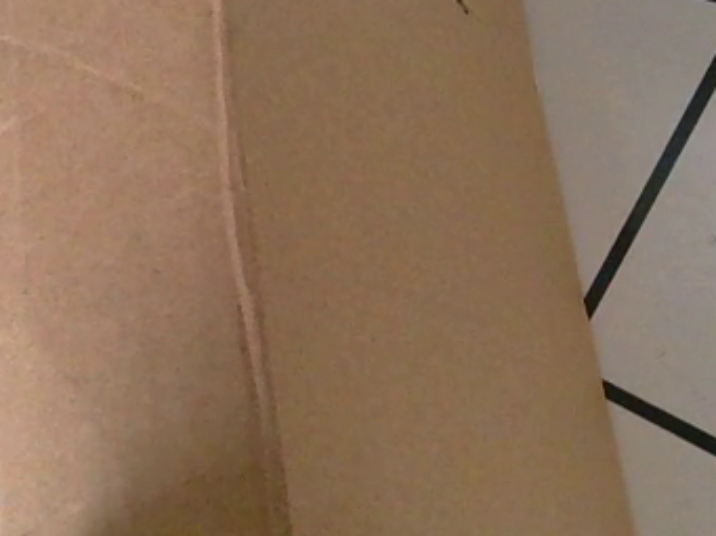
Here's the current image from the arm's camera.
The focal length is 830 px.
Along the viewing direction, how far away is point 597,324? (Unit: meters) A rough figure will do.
about 0.22 meters
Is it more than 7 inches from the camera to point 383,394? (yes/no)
no
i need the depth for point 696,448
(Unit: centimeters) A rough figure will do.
about 20 centimeters
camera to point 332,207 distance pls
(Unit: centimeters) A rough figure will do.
about 11 centimeters
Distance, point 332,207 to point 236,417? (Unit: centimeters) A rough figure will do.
about 3 centimeters
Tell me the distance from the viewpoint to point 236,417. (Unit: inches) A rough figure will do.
about 3 inches
